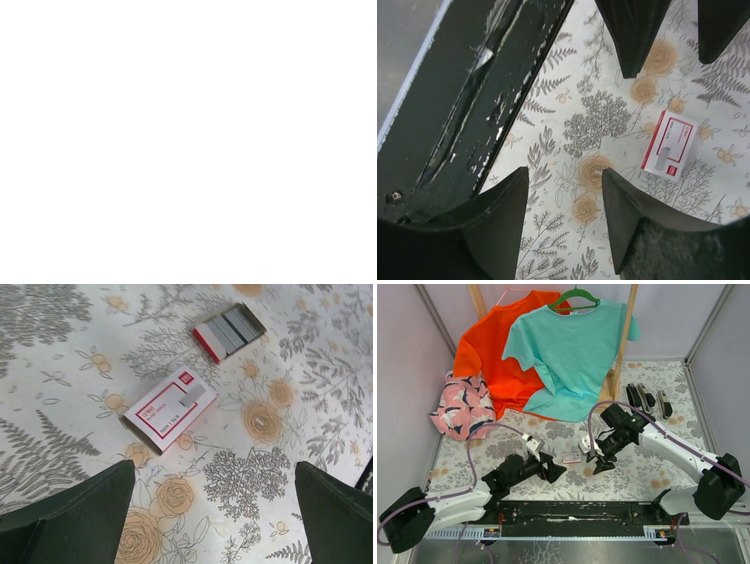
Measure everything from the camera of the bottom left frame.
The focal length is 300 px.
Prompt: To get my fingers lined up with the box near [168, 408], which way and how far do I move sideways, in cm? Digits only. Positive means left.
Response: 3.6

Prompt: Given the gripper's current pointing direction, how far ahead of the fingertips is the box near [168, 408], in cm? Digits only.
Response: 7.4

